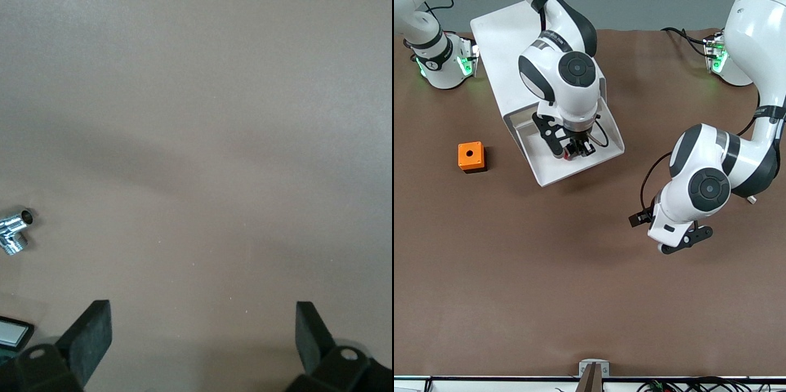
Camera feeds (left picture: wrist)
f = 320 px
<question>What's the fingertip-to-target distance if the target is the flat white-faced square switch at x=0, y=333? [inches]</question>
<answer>Approximately 12 in.</answer>
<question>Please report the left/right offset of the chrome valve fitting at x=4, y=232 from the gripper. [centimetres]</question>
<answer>It's 20 cm left.</answer>
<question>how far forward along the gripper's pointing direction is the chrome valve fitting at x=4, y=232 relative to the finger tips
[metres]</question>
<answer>Approximately 0.13 m.</answer>
